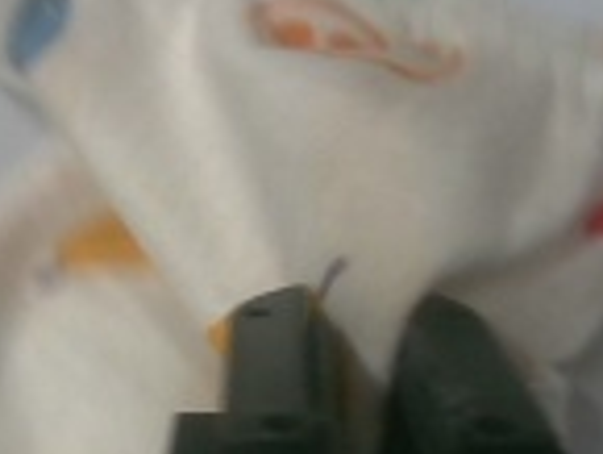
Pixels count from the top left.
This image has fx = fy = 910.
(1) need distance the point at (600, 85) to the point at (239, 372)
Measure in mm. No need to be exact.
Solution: 61 millimetres
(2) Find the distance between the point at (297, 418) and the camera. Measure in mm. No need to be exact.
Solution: 75 millimetres
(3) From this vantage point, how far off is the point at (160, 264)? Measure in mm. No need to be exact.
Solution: 115 millimetres
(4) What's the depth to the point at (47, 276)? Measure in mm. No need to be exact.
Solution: 122 millimetres
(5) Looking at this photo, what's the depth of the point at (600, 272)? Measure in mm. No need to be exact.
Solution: 104 millimetres
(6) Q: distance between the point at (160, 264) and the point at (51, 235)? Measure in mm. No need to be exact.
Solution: 22 millimetres
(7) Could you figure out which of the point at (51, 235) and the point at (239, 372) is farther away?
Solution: The point at (51, 235)
